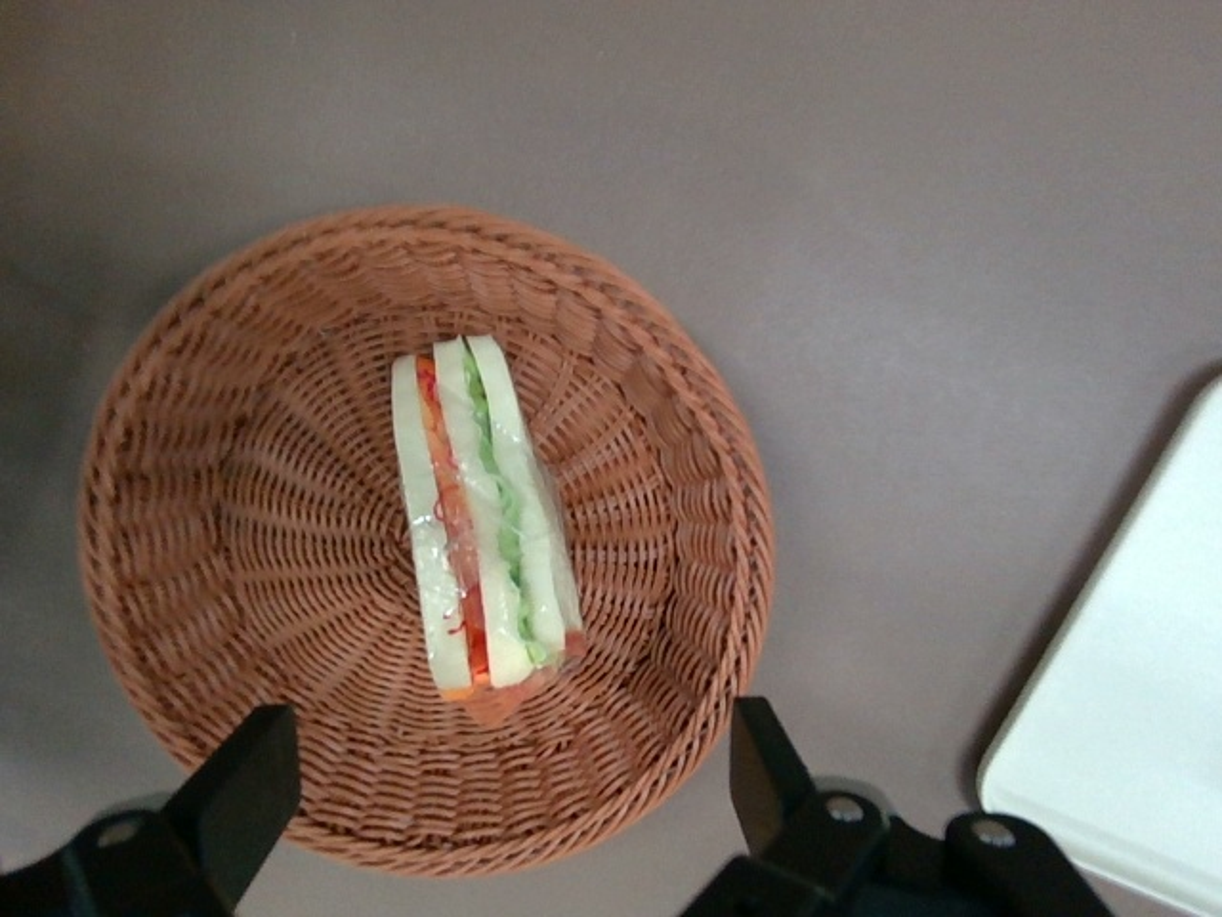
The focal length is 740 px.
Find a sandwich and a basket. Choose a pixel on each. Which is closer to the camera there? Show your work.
Sandwich: pixel (493, 572), depth ≈ 25.3 cm
Basket: pixel (249, 554), depth ≈ 35.2 cm
Depths: 25.3 < 35.2
Answer: sandwich
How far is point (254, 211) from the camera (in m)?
0.34
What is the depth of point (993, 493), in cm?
35.9
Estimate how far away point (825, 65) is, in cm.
32.4
